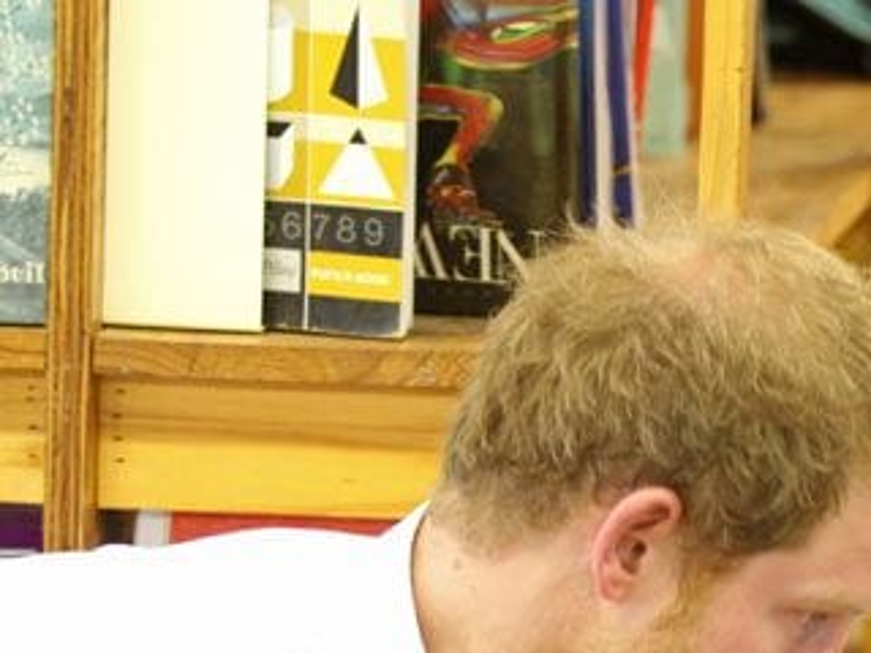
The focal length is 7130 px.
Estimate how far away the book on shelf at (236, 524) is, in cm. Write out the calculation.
Edge pixels: (161, 527), (391, 527)
Real size ≈ 15.9 cm
Apparent size = 391 − 161 = 230 px
Distance from the camera = focal length × real size ÷ apparent size = 7130 × 15.9 ÷ 230 = 492.9 cm
